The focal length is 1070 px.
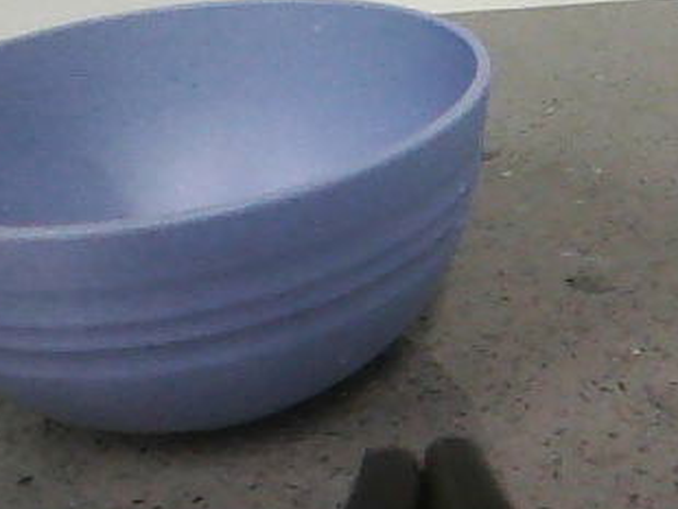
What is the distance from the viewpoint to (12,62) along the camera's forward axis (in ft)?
0.974

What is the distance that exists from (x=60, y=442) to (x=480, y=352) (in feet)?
0.336

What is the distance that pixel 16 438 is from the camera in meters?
0.263

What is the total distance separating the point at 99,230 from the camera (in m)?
0.186

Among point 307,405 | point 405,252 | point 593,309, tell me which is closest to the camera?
point 405,252

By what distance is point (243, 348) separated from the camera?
0.207 m

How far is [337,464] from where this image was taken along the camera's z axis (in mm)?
237

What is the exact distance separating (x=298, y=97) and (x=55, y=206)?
0.075 metres

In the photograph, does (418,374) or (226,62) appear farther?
(226,62)

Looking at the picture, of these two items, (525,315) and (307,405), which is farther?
(525,315)

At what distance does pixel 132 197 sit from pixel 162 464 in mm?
99

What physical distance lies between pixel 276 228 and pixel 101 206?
0.134 m

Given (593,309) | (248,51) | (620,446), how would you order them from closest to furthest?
(620,446), (593,309), (248,51)

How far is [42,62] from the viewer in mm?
302

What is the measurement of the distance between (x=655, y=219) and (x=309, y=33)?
11.8cm

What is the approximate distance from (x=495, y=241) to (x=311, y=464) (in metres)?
0.110

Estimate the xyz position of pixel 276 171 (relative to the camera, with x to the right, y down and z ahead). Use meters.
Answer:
(-0.019, -0.025, 0.324)

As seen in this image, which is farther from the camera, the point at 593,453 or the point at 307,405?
the point at 307,405

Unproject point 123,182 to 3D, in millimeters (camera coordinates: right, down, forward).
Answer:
(-62, -21, 317)

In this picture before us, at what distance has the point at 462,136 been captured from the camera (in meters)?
0.210

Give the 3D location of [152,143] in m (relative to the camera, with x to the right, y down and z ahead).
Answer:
(-0.055, -0.033, 0.320)

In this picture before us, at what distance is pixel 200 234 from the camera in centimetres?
18.7

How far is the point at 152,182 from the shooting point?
0.321 metres
